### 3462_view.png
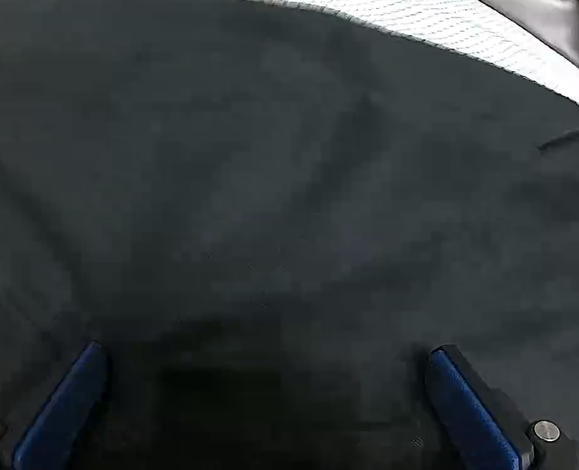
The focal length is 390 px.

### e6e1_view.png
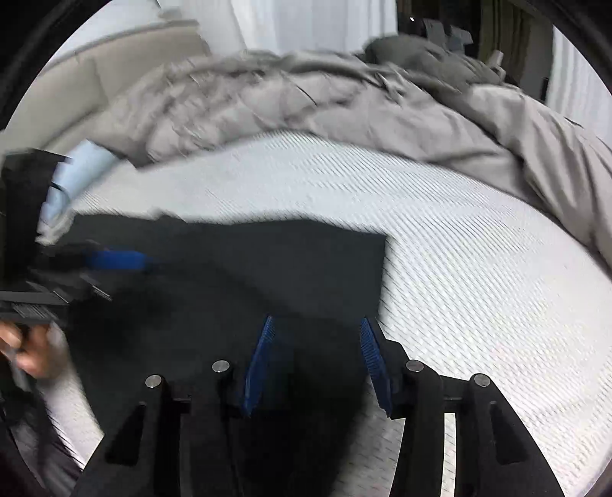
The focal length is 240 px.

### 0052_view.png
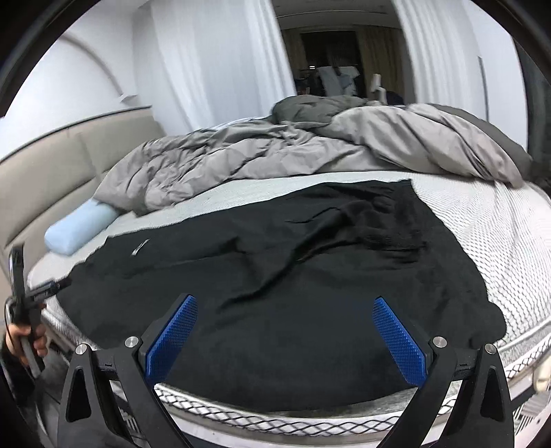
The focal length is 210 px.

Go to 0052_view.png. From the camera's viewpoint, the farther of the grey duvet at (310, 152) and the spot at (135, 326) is the grey duvet at (310, 152).
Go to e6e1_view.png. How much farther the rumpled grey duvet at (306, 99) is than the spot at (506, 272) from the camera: 11.0 in.
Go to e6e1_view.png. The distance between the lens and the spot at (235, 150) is 19.1 in.
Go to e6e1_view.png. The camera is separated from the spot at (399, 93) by 16.4 in.
